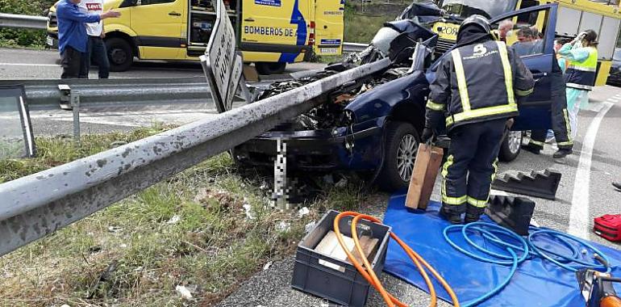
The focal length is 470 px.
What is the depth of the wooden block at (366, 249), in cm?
297.7
